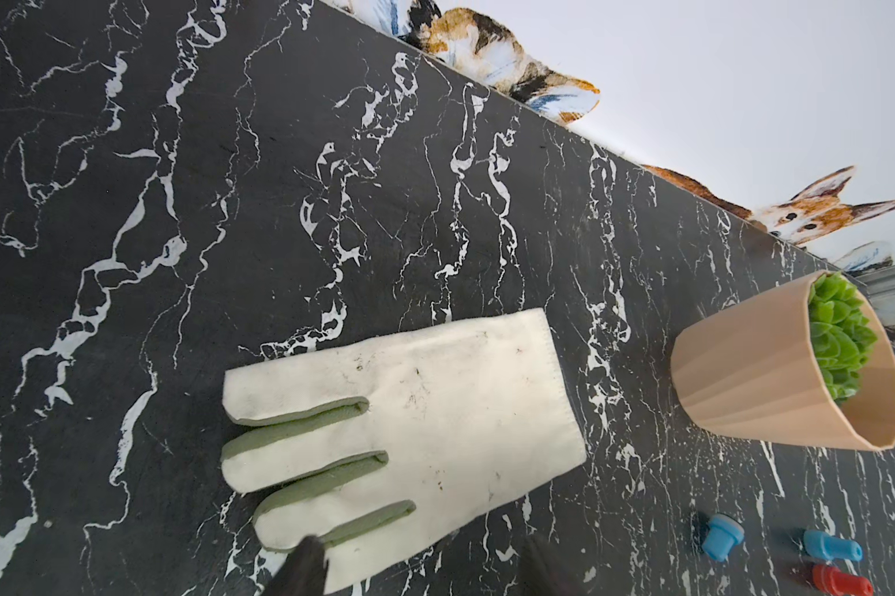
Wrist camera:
Operator: Reading the picture like a line of English text, which of the glove @ x=413, y=428 or the blue cap @ x=724, y=529 would you reach last?
Robot: the blue cap
Operator: If a banner gradually covered the image from the top down, which of the blue cap @ x=724, y=529 or the glove @ x=413, y=428 would be hidden first?
Robot: the glove
Operator: Sorting the glove @ x=413, y=428 and the blue cap @ x=724, y=529 by pixel x in ascending order, which comes first, the glove @ x=413, y=428 or the blue cap @ x=724, y=529?
Robot: the glove
